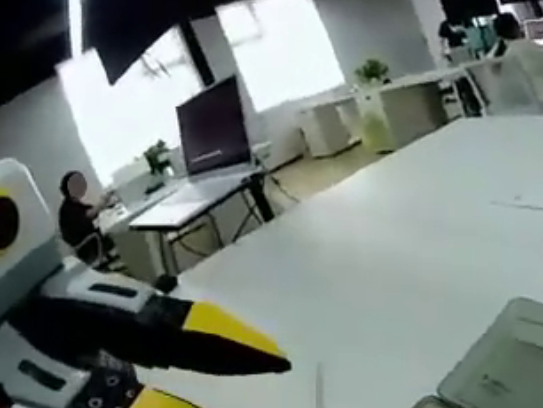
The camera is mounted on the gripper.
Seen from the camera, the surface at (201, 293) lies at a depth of 64 centimetres.
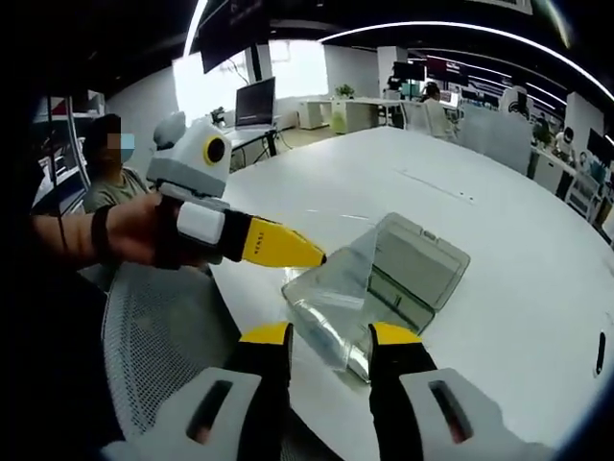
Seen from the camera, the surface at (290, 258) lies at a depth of 12 centimetres.
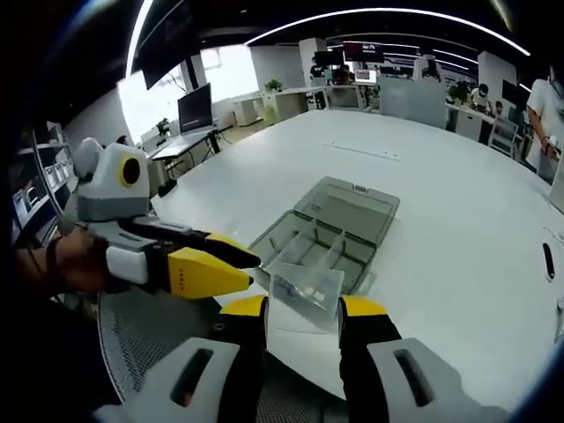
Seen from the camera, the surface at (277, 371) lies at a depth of 17 centimetres.
